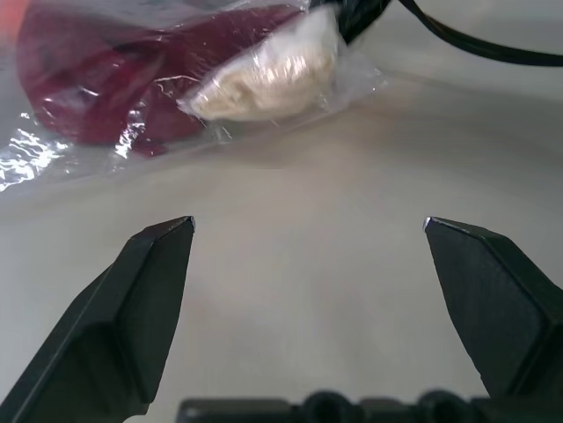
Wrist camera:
Where along the depth axis is pixel (449, 233), counting from the camera, in inches? No need to be exact. Write numbers in words.
Four inches
Pixel (522, 256) — depth, in inches? No need to be exact. Write numbers in words.
Three inches
So which is further, pixel (120, 277) or pixel (454, 256)?
Pixel (454, 256)
Is pixel (521, 342) out past 3.9 inches from the camera? Reply YES or NO.
NO
